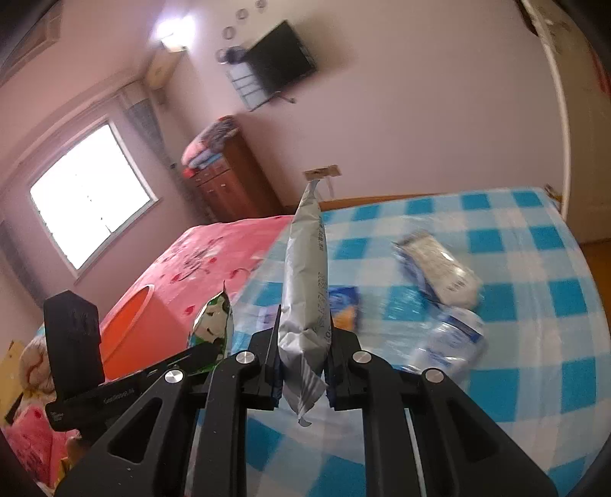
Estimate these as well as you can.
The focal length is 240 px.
pink bed (x, y) ... (x=214, y=245)
pixel (x=347, y=78) depth ... 1.13 meters
measured depth of pixel (x=276, y=123) ... 1.68 meters
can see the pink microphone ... no
grey-white packet position in the image ... (x=306, y=275)
pixel of the orange bin ... (x=130, y=329)
